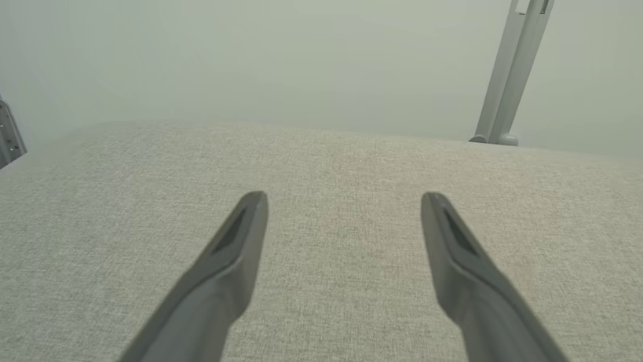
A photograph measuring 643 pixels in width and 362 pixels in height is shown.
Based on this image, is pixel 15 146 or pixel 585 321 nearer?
pixel 585 321

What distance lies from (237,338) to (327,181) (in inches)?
5.96

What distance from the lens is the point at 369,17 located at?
2.006 feet

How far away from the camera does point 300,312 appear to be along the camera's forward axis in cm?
20.8

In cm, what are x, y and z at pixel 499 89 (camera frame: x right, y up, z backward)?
(31.1, 15.8, -65.7)

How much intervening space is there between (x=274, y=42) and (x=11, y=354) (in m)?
0.556

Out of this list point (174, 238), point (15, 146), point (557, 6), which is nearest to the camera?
point (174, 238)

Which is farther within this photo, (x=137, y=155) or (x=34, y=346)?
(x=137, y=155)

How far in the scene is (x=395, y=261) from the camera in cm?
24.1

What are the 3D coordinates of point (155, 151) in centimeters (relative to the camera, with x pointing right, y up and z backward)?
(-14.6, 2.6, -34.5)

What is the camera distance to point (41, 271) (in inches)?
8.90

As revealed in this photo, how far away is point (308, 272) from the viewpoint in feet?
0.758

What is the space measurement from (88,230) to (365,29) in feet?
1.680

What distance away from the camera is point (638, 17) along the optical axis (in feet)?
1.863

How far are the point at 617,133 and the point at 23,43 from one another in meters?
1.052

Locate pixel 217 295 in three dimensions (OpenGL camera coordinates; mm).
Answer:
(-21, -24, -80)

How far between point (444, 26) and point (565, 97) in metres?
0.252

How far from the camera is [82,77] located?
0.671m

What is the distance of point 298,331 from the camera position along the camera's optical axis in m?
0.198

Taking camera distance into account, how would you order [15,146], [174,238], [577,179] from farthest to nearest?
1. [15,146]
2. [577,179]
3. [174,238]

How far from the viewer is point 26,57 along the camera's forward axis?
0.654 meters

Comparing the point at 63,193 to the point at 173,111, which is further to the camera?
the point at 173,111

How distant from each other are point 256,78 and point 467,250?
63.1cm
